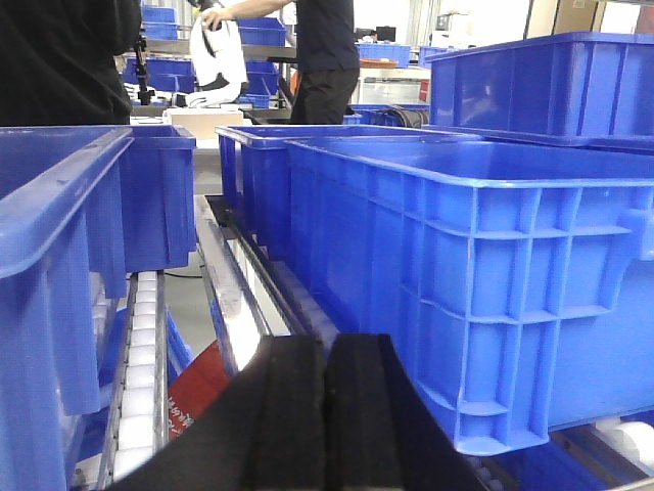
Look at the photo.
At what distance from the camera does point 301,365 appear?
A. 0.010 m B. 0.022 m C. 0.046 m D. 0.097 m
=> D
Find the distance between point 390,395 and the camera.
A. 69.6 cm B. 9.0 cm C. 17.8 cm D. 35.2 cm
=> B
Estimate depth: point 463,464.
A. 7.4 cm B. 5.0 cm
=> A
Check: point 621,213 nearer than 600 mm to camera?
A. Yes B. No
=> A
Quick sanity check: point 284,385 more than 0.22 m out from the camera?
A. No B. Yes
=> A
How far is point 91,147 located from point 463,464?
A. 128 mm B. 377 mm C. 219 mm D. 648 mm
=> B
